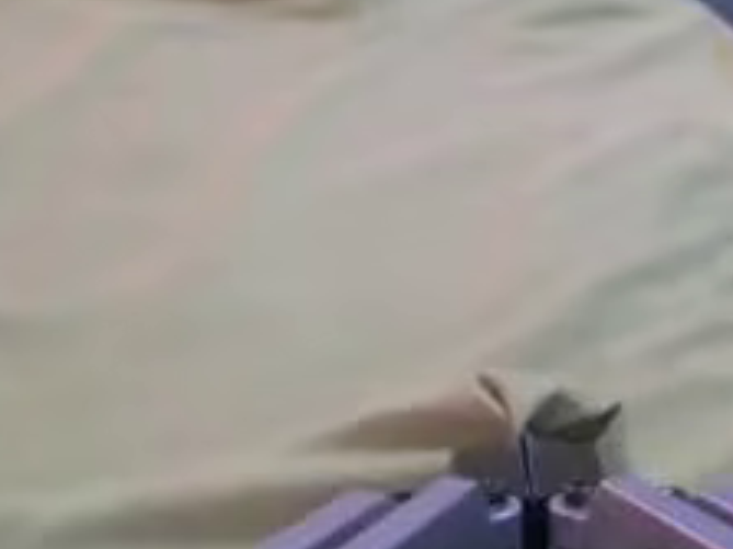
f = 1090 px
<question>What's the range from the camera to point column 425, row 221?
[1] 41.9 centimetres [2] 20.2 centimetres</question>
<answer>1</answer>
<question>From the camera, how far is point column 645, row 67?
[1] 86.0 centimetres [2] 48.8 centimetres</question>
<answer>2</answer>
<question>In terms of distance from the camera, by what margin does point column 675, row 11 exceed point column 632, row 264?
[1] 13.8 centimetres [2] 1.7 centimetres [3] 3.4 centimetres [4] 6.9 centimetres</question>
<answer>1</answer>
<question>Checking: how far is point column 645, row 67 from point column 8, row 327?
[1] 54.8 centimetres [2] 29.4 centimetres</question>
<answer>2</answer>
